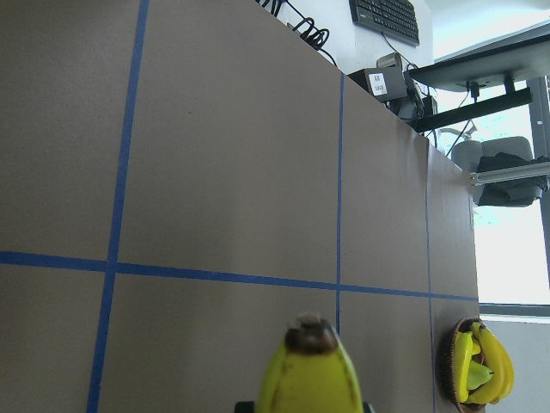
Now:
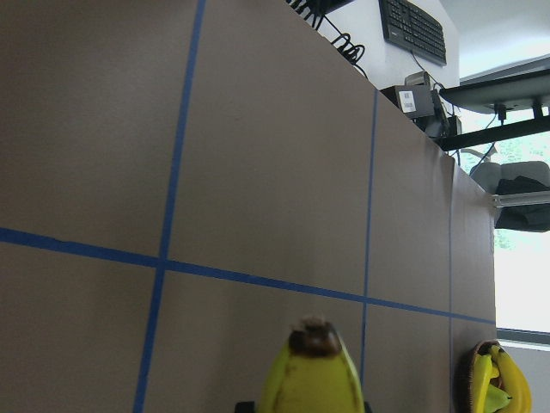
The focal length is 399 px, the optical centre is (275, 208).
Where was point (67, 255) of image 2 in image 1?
[5, 266]
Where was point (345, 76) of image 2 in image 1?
[309, 62]
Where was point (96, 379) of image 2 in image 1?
[46, 389]
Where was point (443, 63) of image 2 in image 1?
[416, 43]
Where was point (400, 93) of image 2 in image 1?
[370, 76]
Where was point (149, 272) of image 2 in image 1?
[98, 277]
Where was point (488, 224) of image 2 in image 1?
[467, 203]
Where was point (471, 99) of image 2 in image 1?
[443, 78]
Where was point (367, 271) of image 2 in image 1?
[339, 258]
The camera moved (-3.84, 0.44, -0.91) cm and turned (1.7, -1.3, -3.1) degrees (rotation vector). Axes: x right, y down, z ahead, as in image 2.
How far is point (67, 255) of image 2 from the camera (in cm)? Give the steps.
Match in image 1: (5, 266)
Lens distortion: small
With the camera's turn undone = (5, 266) rotated by (-1.7, 1.3, 3.1) degrees = (14, 263)
Parallax in x = 14 − 67 = -53 px
Pixels from centre = 14 − 275 = -261 px
Depth = (focal length × move right − pixels from centre × move ahead) / parallax = (399 × (-3.84) − (-261) × (-0.91)) / (-53) = (-1532.16 − 237.51) / (-53) = -1769.67 / (-53) = 33.4 cm
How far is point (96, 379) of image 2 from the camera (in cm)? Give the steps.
Match in image 1: (46, 389)
Lens distortion: small
With the camera's turn undone = (46, 389) rotated by (-1.7, 1.3, 3.1) degrees = (45, 388)
Parallax in x = 45 − 96 = -51 px
Pixels from centre = 45 − 275 = -230 px
Depth = (focal length × move right − pixels from centre × move ahead) / parallax = (399 × (-3.84) − (-230) × (-0.91)) / (-51) = (-1532.16 − 209.3) / (-51) = -1741.46 / (-51) = 34.1 cm
